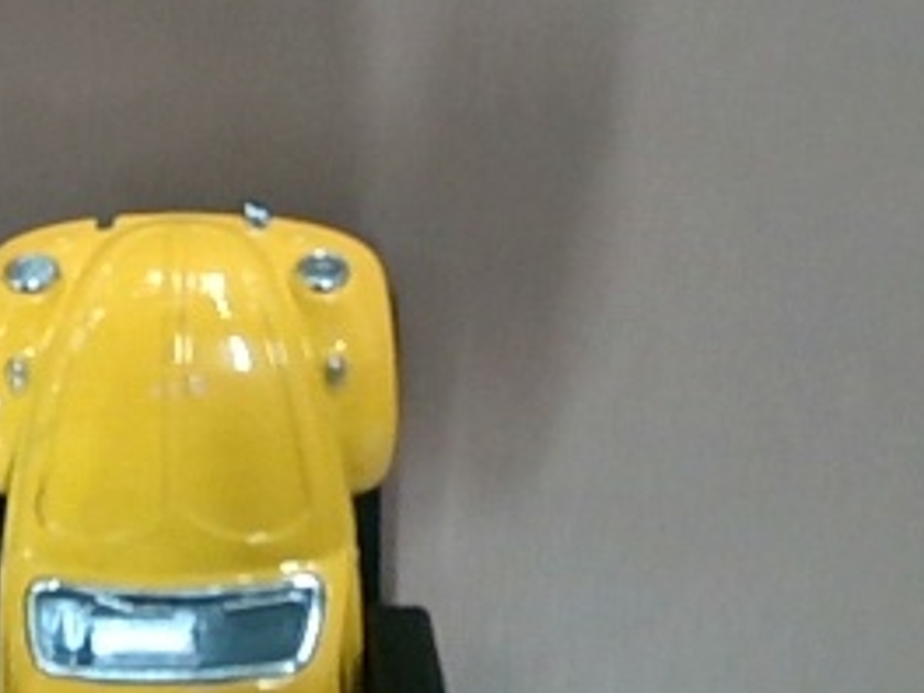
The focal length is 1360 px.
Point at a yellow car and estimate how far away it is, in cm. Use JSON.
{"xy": [176, 376], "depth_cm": 13.7}
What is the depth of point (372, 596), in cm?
16.4
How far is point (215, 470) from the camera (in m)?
0.14
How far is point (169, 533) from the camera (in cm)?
13.5
